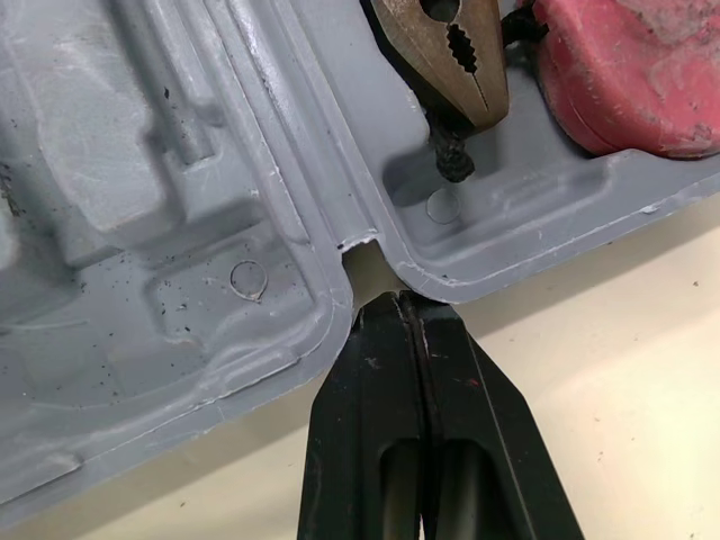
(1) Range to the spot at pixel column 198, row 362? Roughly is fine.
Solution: I'd estimate 9cm.
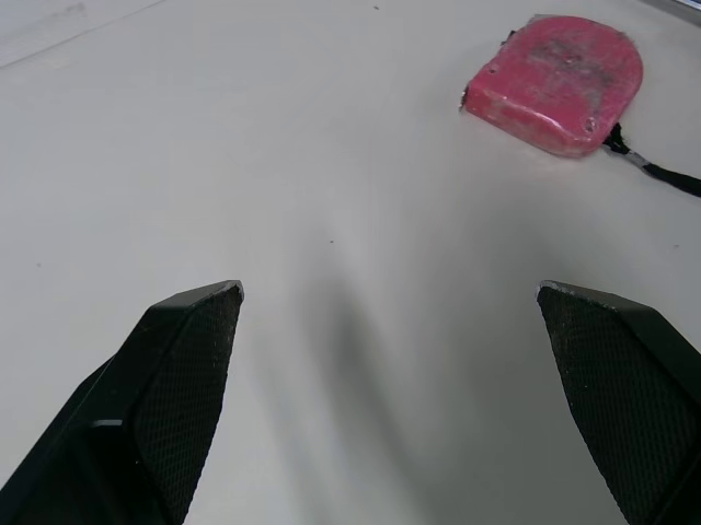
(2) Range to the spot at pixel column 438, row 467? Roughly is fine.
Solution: I'd estimate 14cm.
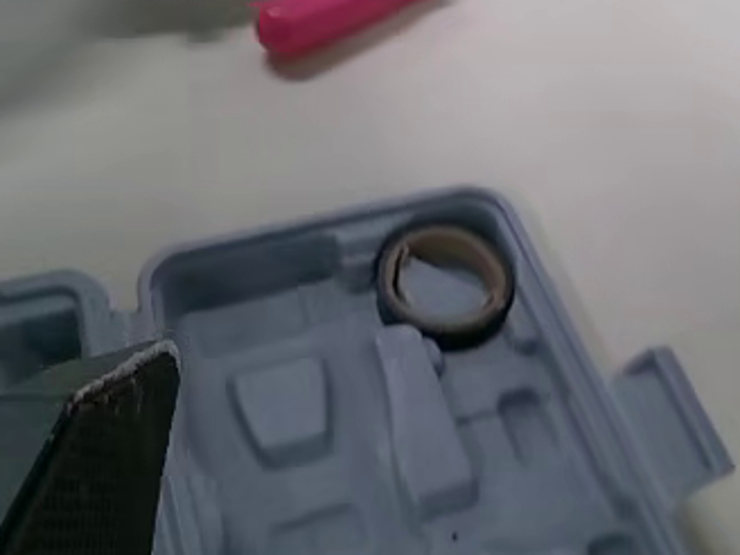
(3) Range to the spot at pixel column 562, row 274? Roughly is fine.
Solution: I'd estimate 29cm.
